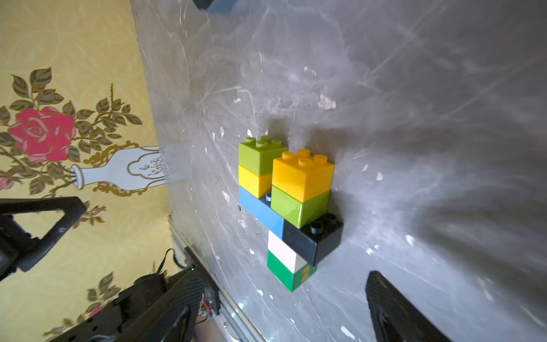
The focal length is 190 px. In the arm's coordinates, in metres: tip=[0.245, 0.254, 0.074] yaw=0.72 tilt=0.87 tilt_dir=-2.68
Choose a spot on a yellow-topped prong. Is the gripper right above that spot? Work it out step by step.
Yellow-topped prong: at (302, 172)
Going straight down, the gripper lands at: (355, 228)
Error right in the image ≈ -0.020 m
Error up in the image ≈ 0.041 m
Image right, in the arm's axes = (cos(yaw), sin(yaw)) = (cos(0.72), sin(0.72)) = (0.752, 0.659)
Image up, in the arm's axes = (-sin(yaw), cos(yaw)) = (-0.659, 0.752)
Move = error right × image right + error up × image up = -0.020 × (0.752, 0.659) + 0.041 × (-0.659, 0.752) = (-0.042, 0.018) m
Goal = tip + move = (0.245, 0.254) + (-0.042, 0.018) = (0.203, 0.272) m
Length of the move = √((-0.042)² + 0.018²) = 0.046 m
Lined up (within 0.02 m)? 0.046 ≥ 0.02, so no
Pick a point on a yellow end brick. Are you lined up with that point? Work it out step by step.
Yellow end brick: at (257, 184)
Going straight down, the gripper lands at: (355, 228)
Error right in the image ≈ -0.068 m
Error up in the image ≈ 0.022 m
Image right, in the arm's axes = (cos(yaw), sin(yaw)) = (cos(0.72), sin(0.72)) = (0.752, 0.659)
Image up, in the arm's axes = (-sin(yaw), cos(yaw)) = (-0.659, 0.752)
Move = error right × image right + error up × image up = -0.068 × (0.752, 0.659) + 0.022 × (-0.659, 0.752) = (-0.066, -0.028) m
Goal = tip + move = (0.245, 0.254) + (-0.066, -0.028) = (0.179, 0.226) m
Length of the move = √((-0.066)² + (-0.028)²) = 0.072 m
Lined up (within 0.02 m)? 0.072 ≥ 0.02, so no
